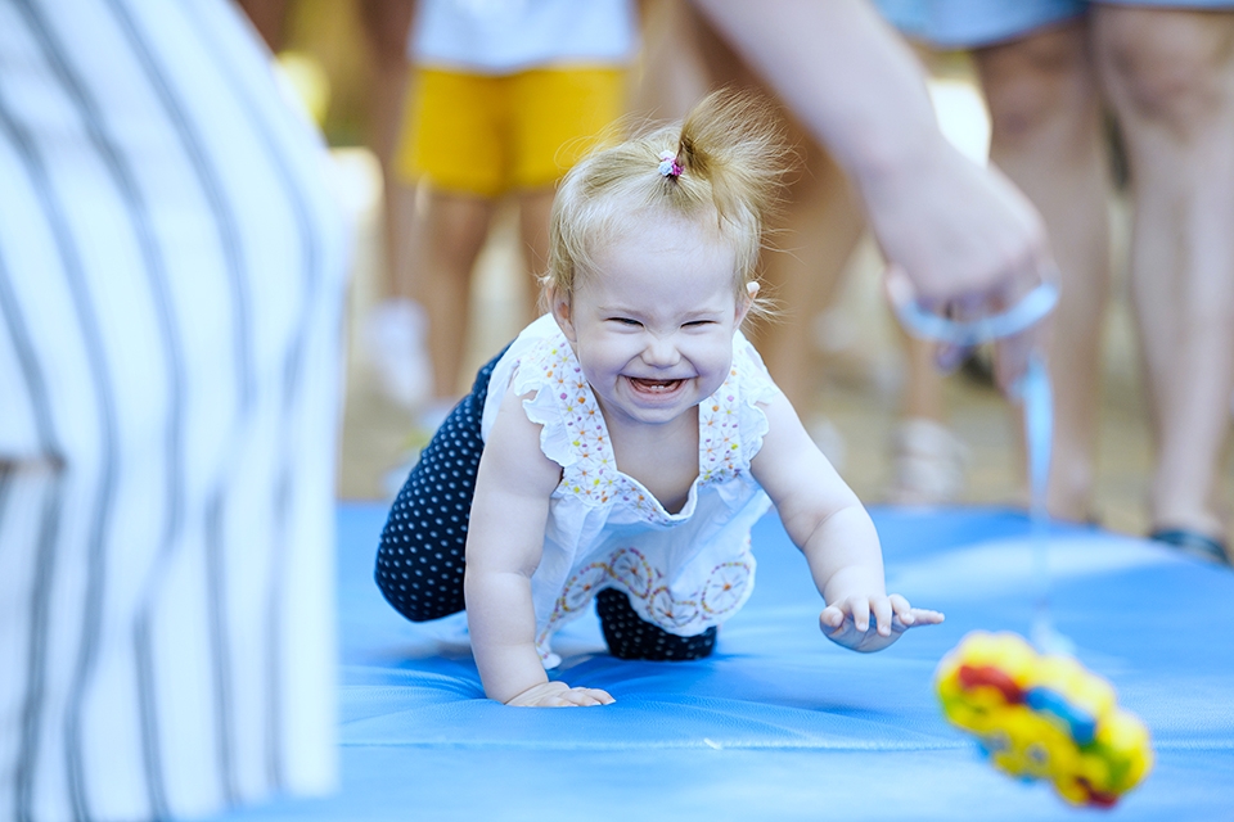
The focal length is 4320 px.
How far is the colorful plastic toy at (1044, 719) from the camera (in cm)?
253.0
